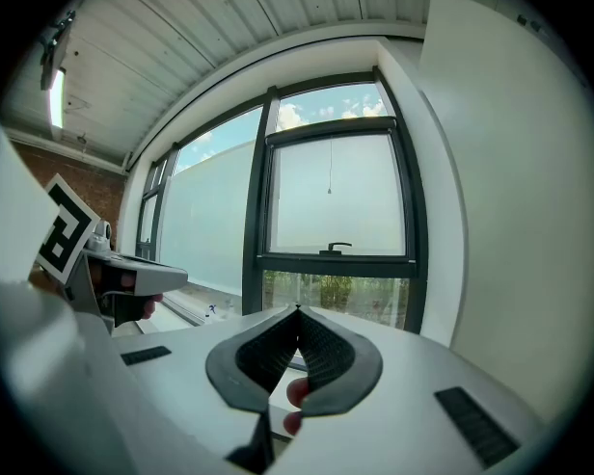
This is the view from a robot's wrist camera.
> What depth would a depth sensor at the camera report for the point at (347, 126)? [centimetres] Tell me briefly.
Around 72 cm.
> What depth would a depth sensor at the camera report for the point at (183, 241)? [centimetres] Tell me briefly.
Around 124 cm.
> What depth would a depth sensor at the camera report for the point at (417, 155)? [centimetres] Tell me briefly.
Around 56 cm.
